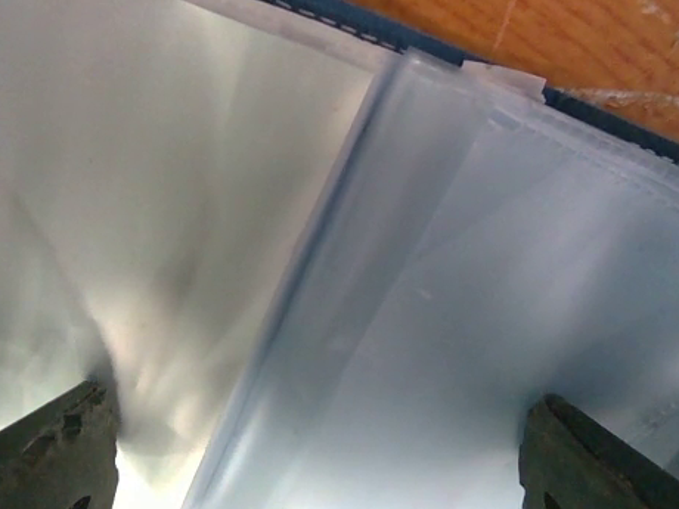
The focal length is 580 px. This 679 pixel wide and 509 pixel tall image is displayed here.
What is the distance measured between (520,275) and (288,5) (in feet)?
0.165

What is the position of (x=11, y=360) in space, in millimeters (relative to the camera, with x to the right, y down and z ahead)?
(-51, 17, 89)

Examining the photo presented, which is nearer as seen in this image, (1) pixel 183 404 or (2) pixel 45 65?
(2) pixel 45 65

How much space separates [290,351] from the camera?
91 mm

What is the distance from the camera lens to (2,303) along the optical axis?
0.280 ft

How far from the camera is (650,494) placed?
0.064 m

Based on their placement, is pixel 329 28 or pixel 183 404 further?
pixel 183 404

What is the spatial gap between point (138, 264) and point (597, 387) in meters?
0.075

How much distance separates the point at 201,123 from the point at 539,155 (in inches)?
1.82

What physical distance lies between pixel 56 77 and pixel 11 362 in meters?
0.046

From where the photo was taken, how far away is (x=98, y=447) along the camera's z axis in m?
0.087

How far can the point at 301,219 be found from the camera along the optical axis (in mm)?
82

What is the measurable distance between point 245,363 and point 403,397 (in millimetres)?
26

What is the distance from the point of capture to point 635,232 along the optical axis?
8.4 centimetres

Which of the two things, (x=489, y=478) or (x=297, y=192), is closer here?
(x=297, y=192)

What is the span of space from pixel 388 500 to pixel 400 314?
3.6 cm

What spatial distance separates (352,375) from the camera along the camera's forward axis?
9.2 centimetres

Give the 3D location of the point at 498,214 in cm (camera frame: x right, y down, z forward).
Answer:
(2.2, -0.6, 8.3)

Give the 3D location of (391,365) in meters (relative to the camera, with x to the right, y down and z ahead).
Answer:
(0.008, 0.017, 0.092)

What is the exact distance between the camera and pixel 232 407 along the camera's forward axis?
0.311 feet

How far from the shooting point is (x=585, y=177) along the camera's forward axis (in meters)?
0.081
